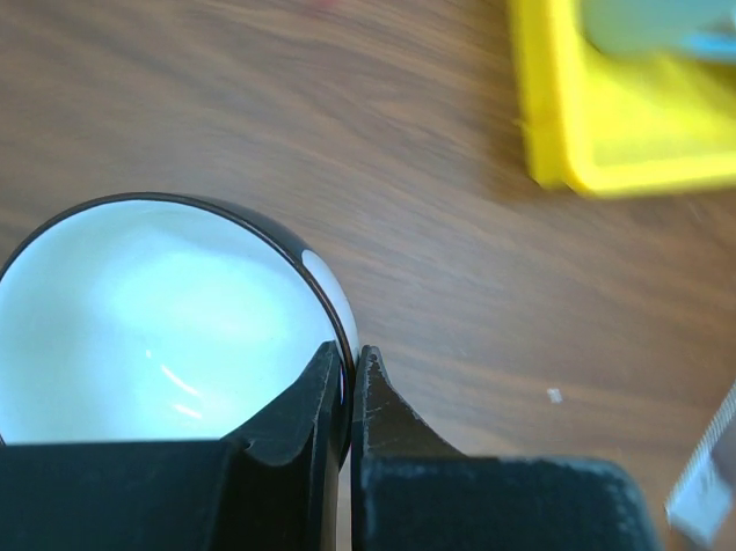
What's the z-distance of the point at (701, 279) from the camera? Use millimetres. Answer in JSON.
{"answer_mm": 318}
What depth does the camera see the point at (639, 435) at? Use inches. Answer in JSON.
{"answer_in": 12.2}
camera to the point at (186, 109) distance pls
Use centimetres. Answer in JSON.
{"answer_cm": 24.9}
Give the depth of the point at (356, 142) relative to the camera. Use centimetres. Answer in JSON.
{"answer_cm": 26.8}
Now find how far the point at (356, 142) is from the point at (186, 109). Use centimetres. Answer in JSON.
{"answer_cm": 9.6}
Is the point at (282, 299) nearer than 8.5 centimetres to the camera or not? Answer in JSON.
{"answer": false}
